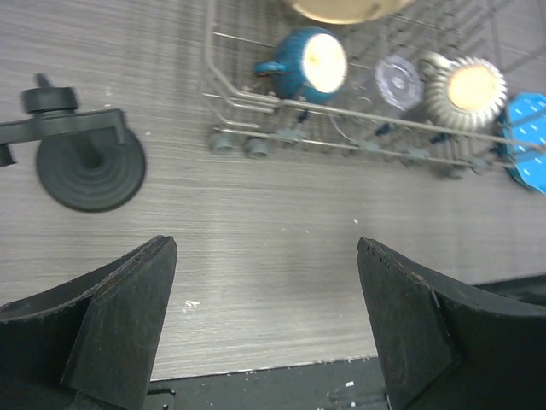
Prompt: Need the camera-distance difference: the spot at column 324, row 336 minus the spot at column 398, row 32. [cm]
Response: -10.8 cm

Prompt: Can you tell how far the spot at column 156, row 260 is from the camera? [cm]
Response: 12.5 cm

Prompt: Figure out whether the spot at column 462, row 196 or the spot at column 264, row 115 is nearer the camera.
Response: The spot at column 264, row 115

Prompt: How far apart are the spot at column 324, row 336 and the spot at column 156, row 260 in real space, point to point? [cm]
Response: 37.3 cm

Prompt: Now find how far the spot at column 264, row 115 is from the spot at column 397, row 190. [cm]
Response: 24.1 cm

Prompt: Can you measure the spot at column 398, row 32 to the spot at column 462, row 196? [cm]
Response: 29.6 cm

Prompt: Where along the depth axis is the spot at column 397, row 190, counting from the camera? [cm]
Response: 52.2 cm

